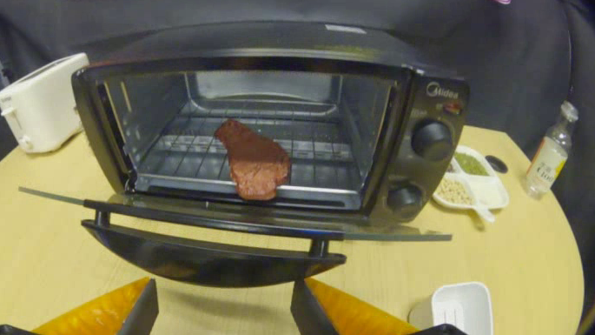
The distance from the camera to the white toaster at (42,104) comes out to 0.32 meters.
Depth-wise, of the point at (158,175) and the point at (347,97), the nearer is the point at (158,175).
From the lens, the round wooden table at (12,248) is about 0.20 meters away.
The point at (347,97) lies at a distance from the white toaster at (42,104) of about 0.51 meters.
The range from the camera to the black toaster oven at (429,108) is 0.20 meters.
